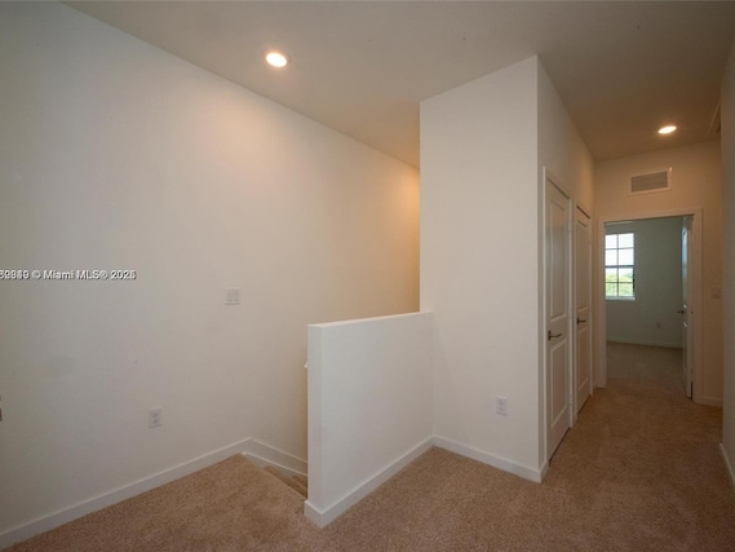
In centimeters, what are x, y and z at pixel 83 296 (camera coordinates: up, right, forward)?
(-11, -153, 188)

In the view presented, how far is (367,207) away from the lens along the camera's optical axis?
360 cm

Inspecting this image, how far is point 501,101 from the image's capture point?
2.24m

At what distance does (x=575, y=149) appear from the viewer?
2994 millimetres

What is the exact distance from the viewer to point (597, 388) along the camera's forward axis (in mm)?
3795

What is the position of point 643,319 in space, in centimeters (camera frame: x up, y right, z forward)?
(-87, 551, 630)

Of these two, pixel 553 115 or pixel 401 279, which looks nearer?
pixel 553 115

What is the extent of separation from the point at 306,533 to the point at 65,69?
2.72m

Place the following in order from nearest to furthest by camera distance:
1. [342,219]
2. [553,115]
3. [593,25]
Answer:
[593,25] < [553,115] < [342,219]

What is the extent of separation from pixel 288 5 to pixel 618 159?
12.9ft

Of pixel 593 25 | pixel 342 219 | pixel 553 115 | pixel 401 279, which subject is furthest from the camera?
pixel 401 279

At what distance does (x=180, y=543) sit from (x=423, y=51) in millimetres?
3030

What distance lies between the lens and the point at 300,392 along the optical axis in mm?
2913

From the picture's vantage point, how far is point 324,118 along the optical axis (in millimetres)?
3033

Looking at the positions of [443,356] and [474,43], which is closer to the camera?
[474,43]

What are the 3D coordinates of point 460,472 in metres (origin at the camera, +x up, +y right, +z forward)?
(-1.30, 0.62, 2.16)

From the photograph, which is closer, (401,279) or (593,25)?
(593,25)

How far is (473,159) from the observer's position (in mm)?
2363

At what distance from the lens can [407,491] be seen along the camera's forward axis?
1985mm

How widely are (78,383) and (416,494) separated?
6.48 feet

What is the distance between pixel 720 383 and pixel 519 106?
3.51 m

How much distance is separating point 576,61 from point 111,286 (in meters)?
3.21

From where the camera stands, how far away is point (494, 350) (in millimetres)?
2248
